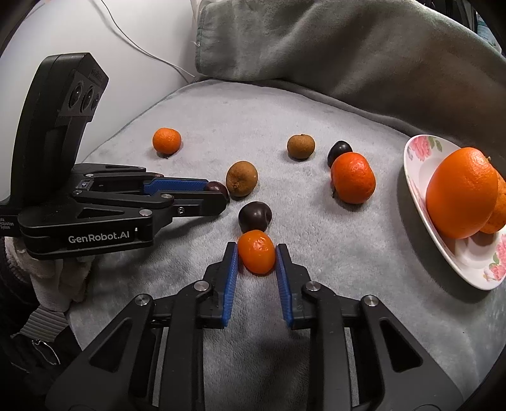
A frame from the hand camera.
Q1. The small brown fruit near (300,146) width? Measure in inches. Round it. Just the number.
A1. 1

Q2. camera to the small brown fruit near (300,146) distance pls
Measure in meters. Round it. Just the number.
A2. 0.17

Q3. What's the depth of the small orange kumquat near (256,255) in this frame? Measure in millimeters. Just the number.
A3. 113

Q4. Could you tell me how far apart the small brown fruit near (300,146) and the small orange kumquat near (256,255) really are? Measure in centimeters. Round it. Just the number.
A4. 11

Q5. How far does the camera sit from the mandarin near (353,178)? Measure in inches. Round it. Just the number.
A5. 5

